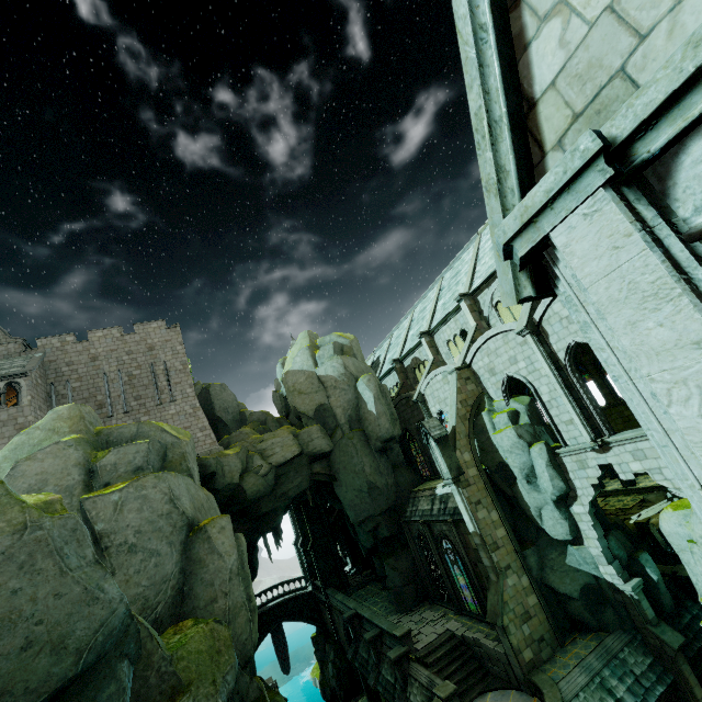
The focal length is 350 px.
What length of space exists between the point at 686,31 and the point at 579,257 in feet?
3.74

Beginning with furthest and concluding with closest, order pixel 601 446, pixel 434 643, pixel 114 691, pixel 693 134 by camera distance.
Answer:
1. pixel 434 643
2. pixel 601 446
3. pixel 114 691
4. pixel 693 134

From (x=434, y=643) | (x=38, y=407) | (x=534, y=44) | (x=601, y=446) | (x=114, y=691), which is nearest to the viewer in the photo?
(x=534, y=44)

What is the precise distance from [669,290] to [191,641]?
46.6 ft

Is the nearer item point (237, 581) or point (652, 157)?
point (652, 157)

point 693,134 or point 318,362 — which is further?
point 318,362

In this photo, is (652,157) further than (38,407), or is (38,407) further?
(38,407)

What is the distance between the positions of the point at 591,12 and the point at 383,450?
28.1m

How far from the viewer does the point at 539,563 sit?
60.4 feet

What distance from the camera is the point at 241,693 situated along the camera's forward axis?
1135 centimetres

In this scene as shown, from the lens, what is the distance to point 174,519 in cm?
1416

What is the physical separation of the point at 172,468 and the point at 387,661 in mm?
18631

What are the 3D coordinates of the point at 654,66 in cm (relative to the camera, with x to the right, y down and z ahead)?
(163, -153, 188)

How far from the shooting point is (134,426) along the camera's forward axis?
17.3 meters

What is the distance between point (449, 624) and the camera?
21.6 metres

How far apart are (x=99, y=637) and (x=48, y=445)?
1035 centimetres

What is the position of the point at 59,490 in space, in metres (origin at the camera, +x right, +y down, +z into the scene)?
(-11.32, 5.43, 13.64)

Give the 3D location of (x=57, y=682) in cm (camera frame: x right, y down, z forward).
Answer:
(-549, 621, 657)

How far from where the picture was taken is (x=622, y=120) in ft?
5.77

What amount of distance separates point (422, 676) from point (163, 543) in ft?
51.6

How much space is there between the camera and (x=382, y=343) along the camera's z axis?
157 feet

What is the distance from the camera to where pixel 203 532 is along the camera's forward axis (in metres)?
14.4

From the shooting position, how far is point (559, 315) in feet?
55.6
